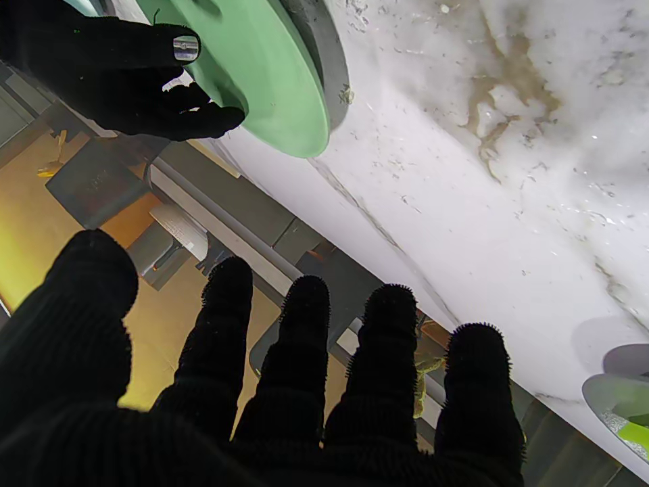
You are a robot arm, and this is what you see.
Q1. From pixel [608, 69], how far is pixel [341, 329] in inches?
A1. roughly 17.0 inches

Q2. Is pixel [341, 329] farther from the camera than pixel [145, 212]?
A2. no

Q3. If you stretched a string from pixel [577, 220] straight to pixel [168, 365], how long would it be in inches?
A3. roughly 21.6 inches

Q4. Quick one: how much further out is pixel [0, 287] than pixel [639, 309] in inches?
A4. roughly 16.4 inches

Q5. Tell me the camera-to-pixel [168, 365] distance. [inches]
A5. roughly 21.4 inches

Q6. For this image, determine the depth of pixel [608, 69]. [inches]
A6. roughly 4.5 inches

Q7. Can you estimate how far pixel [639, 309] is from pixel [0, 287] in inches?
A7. roughly 33.5 inches

